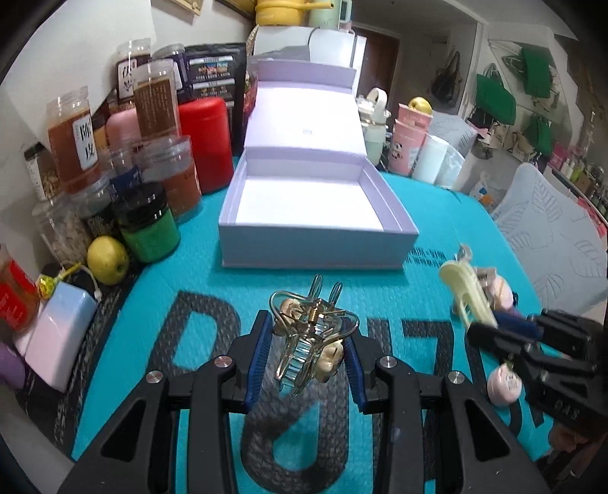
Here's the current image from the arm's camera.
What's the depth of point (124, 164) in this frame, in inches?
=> It's 8.8 inches away.
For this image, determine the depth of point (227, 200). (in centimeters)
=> 24.9 centimeters, roughly.
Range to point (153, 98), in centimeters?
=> Looks like 18.9 centimeters.
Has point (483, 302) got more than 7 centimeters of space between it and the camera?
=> yes
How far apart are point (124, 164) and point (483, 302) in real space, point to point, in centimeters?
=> Looks like 40.8 centimeters.
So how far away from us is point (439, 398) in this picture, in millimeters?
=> 61 millimeters, roughly.
